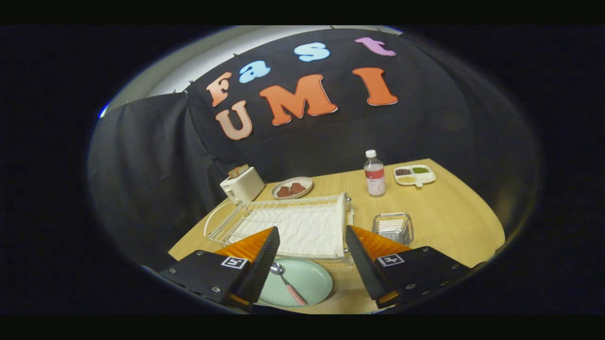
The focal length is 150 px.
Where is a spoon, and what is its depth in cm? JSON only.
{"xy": [278, 269], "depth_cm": 28.8}
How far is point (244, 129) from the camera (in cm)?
85.9
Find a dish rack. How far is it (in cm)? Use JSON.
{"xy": [309, 220], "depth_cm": 44.5}
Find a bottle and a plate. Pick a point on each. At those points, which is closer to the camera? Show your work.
Bottle: pixel (372, 166), depth ≈ 41.6 cm
Plate: pixel (305, 181), depth ≈ 71.8 cm
Compare the depths: 41.6 < 71.8
Closer to the camera: bottle
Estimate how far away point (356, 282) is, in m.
0.228
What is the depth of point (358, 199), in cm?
50.1
